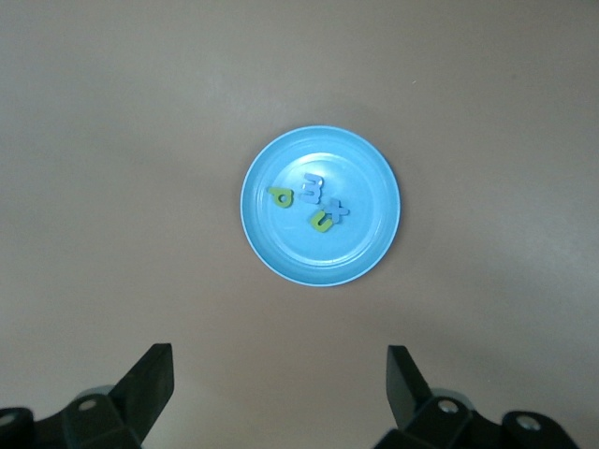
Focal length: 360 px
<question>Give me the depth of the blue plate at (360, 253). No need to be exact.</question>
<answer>I'd estimate 46 cm.</answer>
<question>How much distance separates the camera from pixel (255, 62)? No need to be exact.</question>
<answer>Maybe 46 cm.</answer>
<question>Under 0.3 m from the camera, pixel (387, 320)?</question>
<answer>No.</answer>
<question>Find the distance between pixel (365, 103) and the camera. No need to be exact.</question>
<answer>It's 45 cm away.</answer>
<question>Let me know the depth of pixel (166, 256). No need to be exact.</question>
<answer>Approximately 52 cm.</answer>
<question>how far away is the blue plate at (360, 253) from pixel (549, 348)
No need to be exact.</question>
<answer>Just about 26 cm.</answer>
